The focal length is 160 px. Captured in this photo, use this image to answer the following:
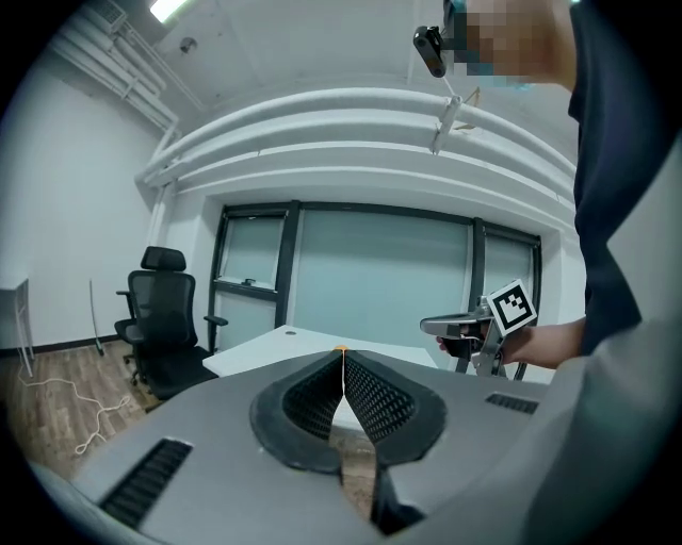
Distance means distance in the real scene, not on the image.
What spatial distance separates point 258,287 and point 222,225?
89.8cm

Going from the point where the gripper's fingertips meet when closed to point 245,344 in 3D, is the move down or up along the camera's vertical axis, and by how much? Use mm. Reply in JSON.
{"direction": "down", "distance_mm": 305}

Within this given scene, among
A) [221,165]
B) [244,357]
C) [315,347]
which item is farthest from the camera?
[221,165]

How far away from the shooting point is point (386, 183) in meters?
1.060

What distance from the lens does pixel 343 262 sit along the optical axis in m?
1.433

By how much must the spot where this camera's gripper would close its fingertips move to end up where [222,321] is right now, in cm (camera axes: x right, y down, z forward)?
(-84.2, 30.0, 83.2)

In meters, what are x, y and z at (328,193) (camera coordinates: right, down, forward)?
(-0.112, -0.646, 1.249)

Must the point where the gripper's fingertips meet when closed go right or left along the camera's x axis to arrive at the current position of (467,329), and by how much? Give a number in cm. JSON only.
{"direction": "right", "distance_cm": 19.8}

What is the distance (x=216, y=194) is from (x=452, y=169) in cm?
212.5

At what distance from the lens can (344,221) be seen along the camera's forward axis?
1.452 meters

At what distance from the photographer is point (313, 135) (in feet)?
2.805

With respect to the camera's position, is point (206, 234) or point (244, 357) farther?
point (206, 234)

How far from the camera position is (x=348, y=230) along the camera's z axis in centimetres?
144.1

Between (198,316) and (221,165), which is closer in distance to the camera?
(221,165)

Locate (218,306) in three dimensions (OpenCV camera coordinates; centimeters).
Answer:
(-143.5, 40.6, 159.0)

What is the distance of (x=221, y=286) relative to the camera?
154.7 centimetres

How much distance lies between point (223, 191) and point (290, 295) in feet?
4.070

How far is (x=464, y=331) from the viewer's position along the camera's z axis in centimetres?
22.1

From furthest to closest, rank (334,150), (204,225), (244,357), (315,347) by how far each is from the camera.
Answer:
(204,225)
(334,150)
(315,347)
(244,357)

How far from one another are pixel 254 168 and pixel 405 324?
6.425ft

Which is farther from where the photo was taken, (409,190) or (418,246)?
(418,246)

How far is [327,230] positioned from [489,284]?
1.636 metres

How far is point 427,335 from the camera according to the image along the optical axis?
1291 millimetres

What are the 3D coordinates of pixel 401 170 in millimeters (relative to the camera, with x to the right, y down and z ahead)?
(448, -768, 1073)

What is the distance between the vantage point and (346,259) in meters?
1.429

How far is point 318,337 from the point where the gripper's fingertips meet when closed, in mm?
898

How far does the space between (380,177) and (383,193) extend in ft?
0.397
